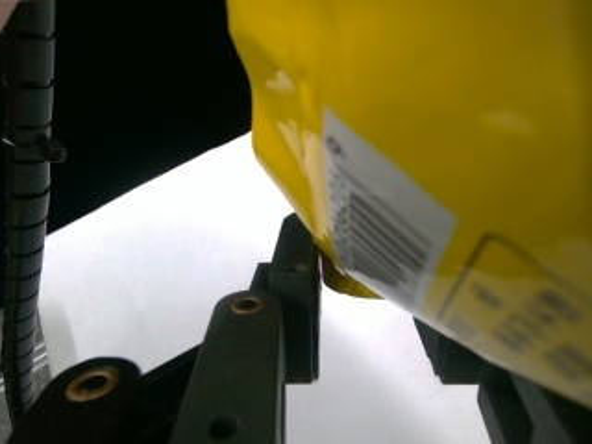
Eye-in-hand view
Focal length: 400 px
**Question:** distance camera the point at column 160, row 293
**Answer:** Approx. 29.3 centimetres.

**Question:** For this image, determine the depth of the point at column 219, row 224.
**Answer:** Approx. 32.7 centimetres.

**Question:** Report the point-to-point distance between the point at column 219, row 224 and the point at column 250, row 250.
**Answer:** Approx. 4.4 centimetres.

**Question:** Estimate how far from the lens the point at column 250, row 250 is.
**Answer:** Approx. 29.9 centimetres.

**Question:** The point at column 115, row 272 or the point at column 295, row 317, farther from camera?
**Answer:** The point at column 115, row 272.

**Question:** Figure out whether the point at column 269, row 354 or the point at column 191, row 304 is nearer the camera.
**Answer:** The point at column 269, row 354.

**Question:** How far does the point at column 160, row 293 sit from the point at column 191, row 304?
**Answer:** Approx. 2.9 centimetres.

